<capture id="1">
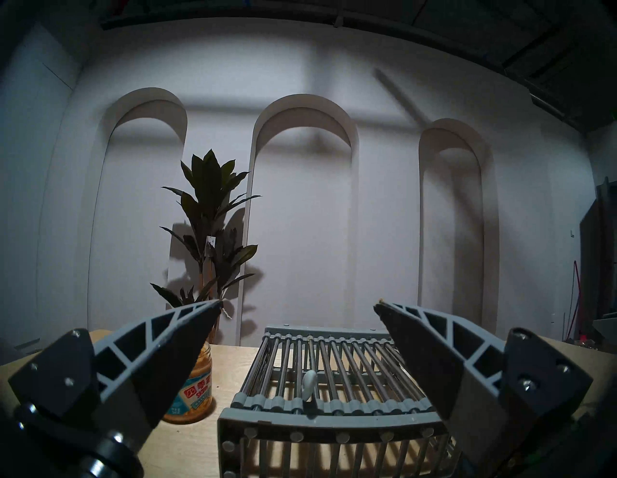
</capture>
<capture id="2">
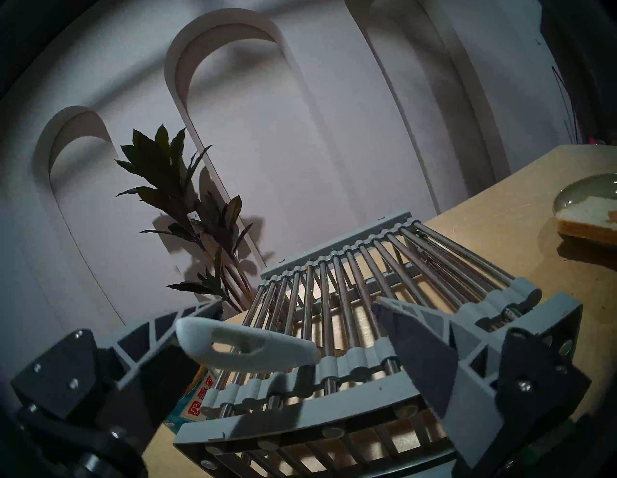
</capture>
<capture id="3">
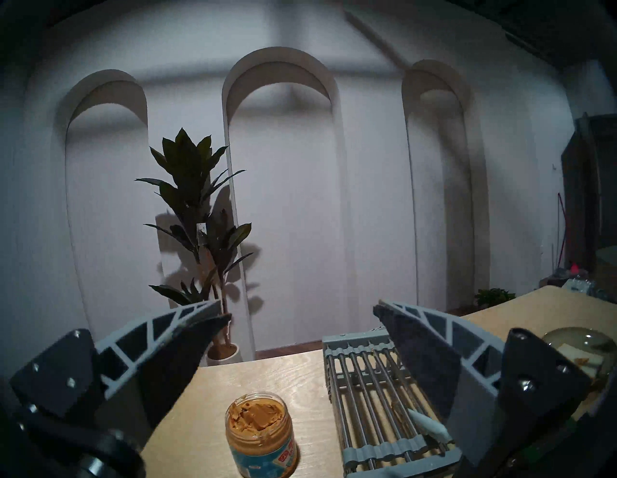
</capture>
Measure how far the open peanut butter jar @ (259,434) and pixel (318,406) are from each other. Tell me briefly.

Straight line: 0.15 m.

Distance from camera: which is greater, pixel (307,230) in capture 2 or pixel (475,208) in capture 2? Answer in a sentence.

My answer is pixel (307,230) in capture 2.

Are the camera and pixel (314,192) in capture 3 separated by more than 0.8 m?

yes

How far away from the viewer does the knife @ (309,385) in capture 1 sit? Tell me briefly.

Around 0.17 m.

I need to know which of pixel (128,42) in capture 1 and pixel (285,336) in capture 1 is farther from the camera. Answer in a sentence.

Pixel (128,42) in capture 1 is farther.

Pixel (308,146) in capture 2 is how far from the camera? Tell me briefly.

Looks like 1.64 m.

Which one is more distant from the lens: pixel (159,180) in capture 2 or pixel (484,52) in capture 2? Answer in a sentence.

Pixel (484,52) in capture 2 is more distant.

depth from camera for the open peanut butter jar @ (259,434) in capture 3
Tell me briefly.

Approximately 0.21 m.

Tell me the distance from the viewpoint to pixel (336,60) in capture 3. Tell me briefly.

1.53 m or so.

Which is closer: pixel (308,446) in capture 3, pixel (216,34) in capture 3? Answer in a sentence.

Pixel (308,446) in capture 3 is closer to the camera.

